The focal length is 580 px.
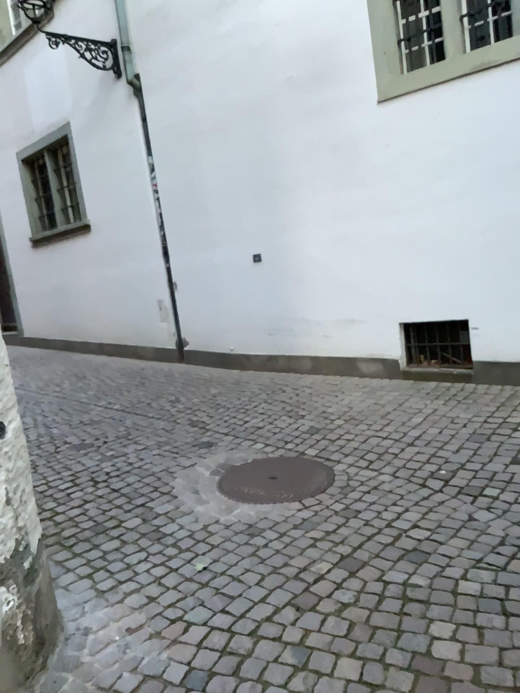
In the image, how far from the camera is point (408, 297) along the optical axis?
4961mm

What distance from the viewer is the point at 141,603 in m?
2.36

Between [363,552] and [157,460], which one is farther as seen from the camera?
[157,460]

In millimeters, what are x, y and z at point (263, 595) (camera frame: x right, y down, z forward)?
(16, 1035, 2334)

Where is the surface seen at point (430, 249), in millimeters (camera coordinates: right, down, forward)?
(1408, -736, 4742)

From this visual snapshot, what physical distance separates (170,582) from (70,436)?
2517 mm

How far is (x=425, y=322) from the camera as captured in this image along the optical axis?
16.0 feet

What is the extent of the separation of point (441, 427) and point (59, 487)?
2.54 m

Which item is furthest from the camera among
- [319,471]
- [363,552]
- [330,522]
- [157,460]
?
[157,460]

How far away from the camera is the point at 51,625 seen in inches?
81.7

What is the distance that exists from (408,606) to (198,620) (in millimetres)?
802

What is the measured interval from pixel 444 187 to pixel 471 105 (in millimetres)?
608

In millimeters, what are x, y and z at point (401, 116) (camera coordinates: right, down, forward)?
(1153, -1807, 4699)

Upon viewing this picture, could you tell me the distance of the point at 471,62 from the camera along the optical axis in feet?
14.0

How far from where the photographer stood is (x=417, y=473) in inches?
132

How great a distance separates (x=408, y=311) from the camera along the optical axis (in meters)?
4.99

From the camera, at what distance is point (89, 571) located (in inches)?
104

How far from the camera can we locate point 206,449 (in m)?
4.16

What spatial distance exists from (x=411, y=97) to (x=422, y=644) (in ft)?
13.2

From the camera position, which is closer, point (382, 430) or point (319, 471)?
point (319, 471)

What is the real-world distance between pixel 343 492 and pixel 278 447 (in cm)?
91

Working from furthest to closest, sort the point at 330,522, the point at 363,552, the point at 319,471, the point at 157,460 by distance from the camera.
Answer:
the point at 157,460, the point at 319,471, the point at 330,522, the point at 363,552

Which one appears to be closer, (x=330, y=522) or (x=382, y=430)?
(x=330, y=522)
